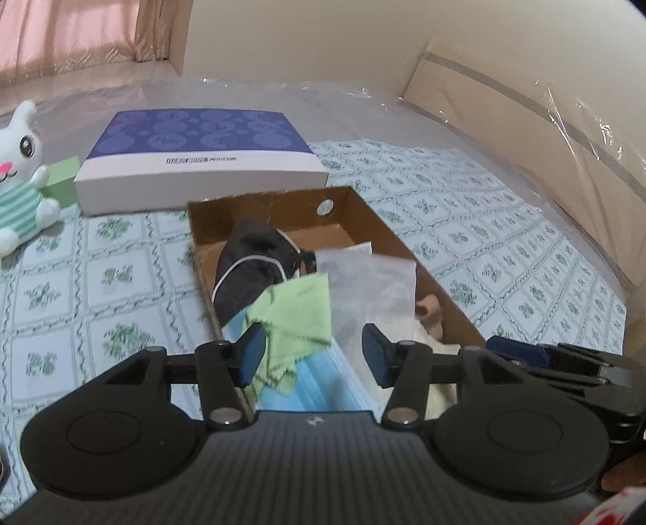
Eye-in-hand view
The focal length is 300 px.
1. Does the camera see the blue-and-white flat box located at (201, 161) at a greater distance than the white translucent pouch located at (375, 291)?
Yes
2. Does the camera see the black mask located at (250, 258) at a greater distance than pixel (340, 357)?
Yes
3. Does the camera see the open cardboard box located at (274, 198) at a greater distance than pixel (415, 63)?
No
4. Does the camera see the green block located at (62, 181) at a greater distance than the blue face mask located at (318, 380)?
Yes
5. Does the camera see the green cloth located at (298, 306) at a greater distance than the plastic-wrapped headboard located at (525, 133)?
No
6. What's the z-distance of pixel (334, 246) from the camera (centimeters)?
Approx. 38.9 cm
